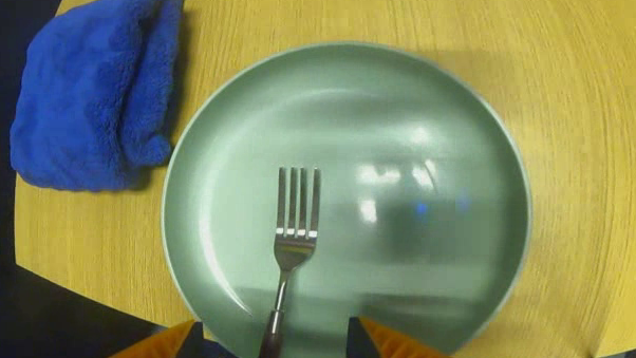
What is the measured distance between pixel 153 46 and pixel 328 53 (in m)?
0.115

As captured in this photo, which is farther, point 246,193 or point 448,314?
point 246,193

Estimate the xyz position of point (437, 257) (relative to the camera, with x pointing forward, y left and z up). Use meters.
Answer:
(0.173, -0.065, -0.047)

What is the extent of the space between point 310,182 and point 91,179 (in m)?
0.144

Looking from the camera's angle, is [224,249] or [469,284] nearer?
[469,284]

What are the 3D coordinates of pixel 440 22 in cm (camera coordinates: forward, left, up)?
(19.7, -8.3, 11.8)

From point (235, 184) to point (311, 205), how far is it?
5.0 centimetres

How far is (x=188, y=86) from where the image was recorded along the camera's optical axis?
0.235 metres

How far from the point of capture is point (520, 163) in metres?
0.148

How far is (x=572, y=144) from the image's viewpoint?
6.63 inches

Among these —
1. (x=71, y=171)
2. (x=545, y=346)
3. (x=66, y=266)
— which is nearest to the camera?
(x=545, y=346)

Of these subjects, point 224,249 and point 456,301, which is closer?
point 456,301

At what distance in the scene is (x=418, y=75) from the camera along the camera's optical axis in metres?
0.170

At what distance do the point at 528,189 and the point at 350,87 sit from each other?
11.6cm

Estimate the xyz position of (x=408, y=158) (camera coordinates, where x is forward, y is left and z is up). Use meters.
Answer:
(0.186, -0.050, 0.013)

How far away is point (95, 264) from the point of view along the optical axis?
9.46 inches

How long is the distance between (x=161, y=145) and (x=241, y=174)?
59mm

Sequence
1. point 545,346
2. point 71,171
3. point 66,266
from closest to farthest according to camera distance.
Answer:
1. point 545,346
2. point 71,171
3. point 66,266

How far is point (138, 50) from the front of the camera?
0.188 metres

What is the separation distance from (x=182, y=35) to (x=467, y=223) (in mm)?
259

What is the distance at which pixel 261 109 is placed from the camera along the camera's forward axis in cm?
20.5

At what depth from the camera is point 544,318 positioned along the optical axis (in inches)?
6.25

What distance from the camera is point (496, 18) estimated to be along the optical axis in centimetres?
18.7
